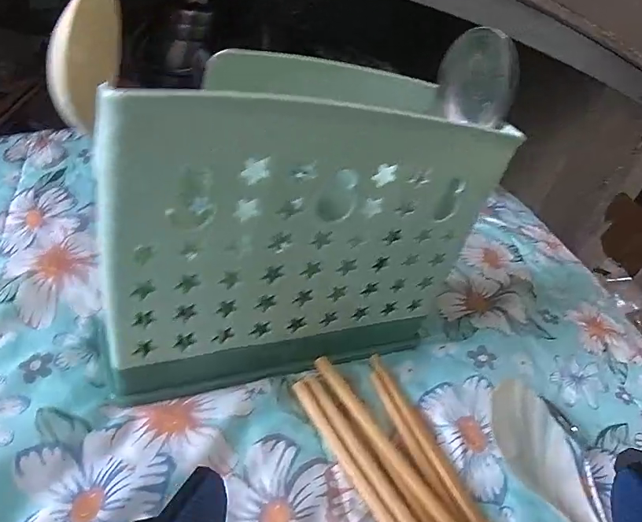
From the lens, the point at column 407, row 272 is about 24 cm away.
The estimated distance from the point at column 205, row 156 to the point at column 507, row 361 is 22 cm.
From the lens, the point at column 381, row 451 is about 21 cm away.
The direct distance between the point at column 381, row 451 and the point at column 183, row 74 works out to 66 cm.
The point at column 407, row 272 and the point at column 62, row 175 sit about 25 cm from each other.
